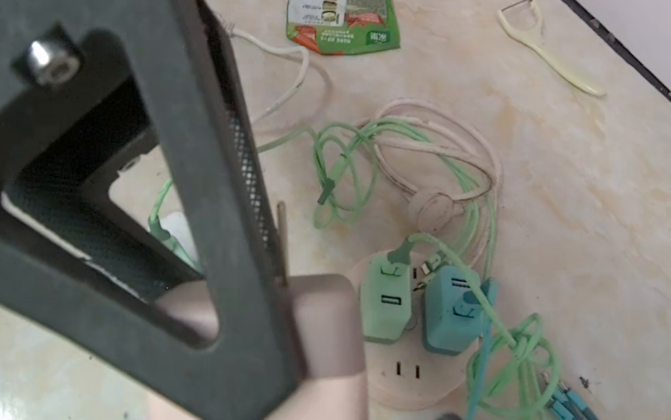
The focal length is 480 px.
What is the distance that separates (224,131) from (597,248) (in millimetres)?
443

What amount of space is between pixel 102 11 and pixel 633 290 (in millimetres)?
465

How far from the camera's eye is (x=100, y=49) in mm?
72

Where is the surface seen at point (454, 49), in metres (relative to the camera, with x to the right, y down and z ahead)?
(0.132, -0.173, 0.550)

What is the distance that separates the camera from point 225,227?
3.05 inches

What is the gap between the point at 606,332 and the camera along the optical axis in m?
0.407

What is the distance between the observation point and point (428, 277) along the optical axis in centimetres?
36.2

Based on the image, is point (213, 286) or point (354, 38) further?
point (354, 38)

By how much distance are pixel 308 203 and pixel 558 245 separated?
21.9 cm

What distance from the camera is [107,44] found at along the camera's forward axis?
0.071m

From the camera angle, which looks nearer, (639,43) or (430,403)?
(430,403)

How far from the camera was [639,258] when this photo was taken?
0.448 m

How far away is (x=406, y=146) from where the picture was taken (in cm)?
46.8

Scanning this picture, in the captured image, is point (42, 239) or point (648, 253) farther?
point (648, 253)

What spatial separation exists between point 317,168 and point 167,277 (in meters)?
0.326

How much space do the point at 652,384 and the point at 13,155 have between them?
1.456 feet

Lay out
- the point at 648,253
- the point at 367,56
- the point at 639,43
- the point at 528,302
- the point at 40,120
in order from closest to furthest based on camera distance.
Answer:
the point at 40,120 < the point at 528,302 < the point at 648,253 < the point at 367,56 < the point at 639,43

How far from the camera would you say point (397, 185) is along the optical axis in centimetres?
44.3

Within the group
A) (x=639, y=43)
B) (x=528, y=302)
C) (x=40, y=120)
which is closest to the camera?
(x=40, y=120)

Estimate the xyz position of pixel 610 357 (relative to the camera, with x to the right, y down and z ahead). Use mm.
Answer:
(205, 102, 398)

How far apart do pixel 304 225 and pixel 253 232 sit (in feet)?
1.083

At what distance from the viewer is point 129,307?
3.07 inches

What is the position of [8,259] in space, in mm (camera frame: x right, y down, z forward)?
(-52, 7, 72)
